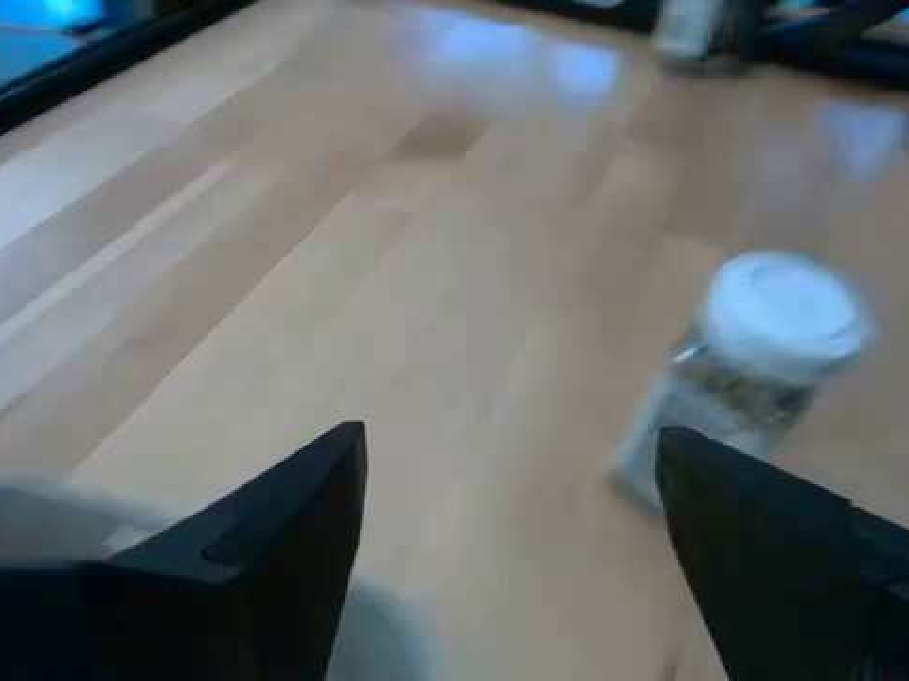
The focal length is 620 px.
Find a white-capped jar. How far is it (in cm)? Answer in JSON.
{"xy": [783, 328], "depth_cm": 17.1}
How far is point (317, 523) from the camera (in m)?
0.079
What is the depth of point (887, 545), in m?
0.063
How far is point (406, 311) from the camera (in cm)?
32.2
